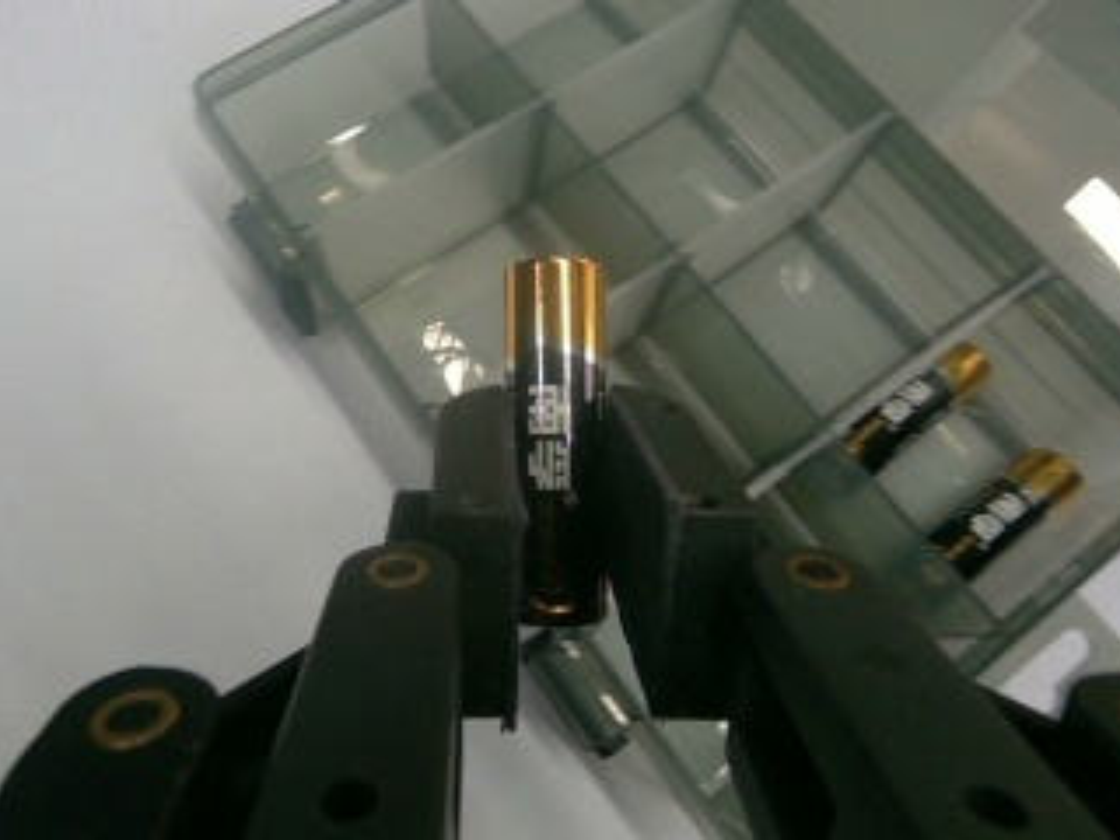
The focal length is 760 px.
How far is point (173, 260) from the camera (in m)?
0.205
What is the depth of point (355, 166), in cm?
21.2
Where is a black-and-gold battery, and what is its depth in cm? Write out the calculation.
Position in the image: (554, 285)
Opposite edges: (554, 257), (554, 624)
Span in the image = 624 − 257 = 367 px
Real span ≈ 4.3 cm
Distance from the camera = focal length × real span ÷ span in the image = 760 × 4.3 ÷ 367 = 8.9 cm
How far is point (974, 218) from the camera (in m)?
0.172
